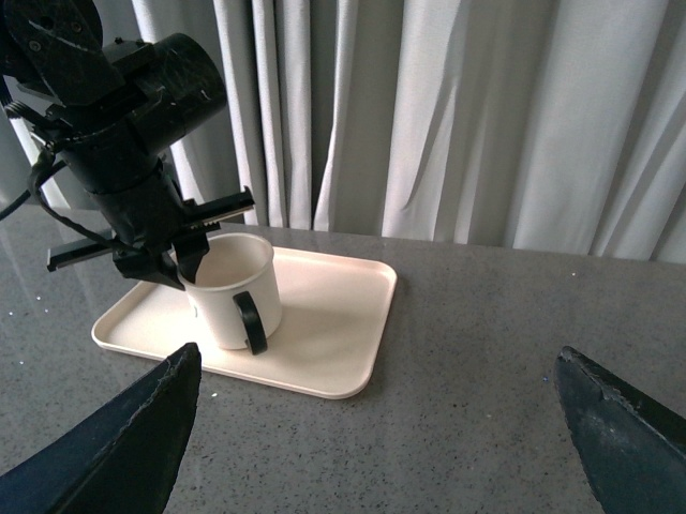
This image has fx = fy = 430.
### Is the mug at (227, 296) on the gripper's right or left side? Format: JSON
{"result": "left"}

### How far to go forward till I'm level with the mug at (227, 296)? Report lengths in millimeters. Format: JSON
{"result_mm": 236}

